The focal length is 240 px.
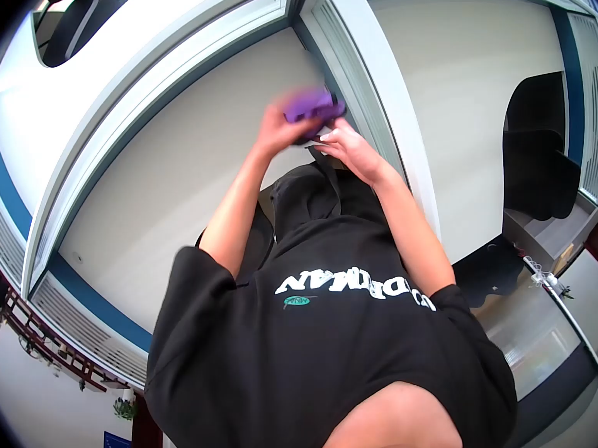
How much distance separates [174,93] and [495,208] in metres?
1.408

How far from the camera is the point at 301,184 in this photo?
0.513m

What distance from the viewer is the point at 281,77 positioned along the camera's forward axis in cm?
57.4

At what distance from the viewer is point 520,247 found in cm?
152.8

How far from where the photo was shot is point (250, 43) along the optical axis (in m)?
0.488

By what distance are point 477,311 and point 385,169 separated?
2160 millimetres

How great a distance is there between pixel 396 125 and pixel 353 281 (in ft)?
0.801

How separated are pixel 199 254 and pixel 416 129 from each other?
393mm

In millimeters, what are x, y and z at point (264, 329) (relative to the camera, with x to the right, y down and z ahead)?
(-34, 98, 204)

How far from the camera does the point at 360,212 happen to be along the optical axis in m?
0.436

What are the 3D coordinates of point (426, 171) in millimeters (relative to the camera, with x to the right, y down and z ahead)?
(218, -93, 362)

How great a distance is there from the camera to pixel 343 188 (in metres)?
0.465

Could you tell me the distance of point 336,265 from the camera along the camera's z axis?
0.285 metres

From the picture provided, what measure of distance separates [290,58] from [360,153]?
0.431 meters

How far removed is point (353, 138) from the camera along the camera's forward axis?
0.316 meters

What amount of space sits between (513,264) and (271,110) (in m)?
2.444

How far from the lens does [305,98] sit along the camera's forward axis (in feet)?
1.166

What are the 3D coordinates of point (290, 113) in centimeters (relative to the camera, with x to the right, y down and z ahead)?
(-1.8, -18.4, 36.7)
